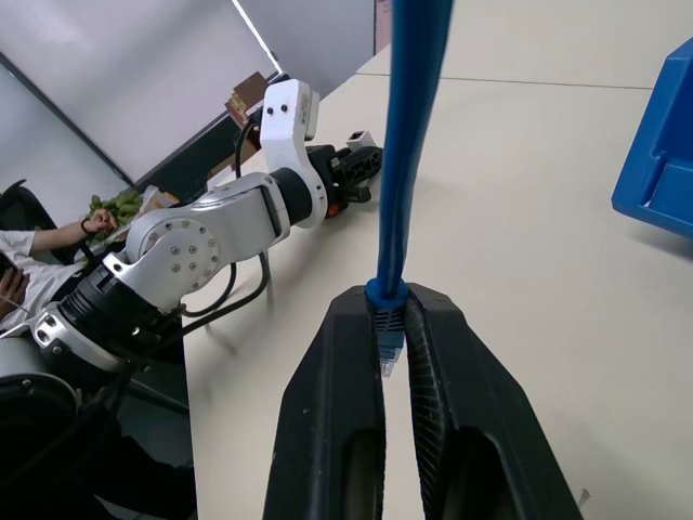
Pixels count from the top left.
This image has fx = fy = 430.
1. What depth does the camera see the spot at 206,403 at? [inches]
Roughly 12.8 inches from the viewpoint.
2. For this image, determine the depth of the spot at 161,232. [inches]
It's about 11.0 inches away.
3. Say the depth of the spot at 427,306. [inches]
Estimated at 3.2 inches.
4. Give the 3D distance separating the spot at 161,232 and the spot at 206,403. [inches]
~5.4 inches
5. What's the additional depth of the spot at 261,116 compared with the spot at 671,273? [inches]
Something like 7.1 inches.
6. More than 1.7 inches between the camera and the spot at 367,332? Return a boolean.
true
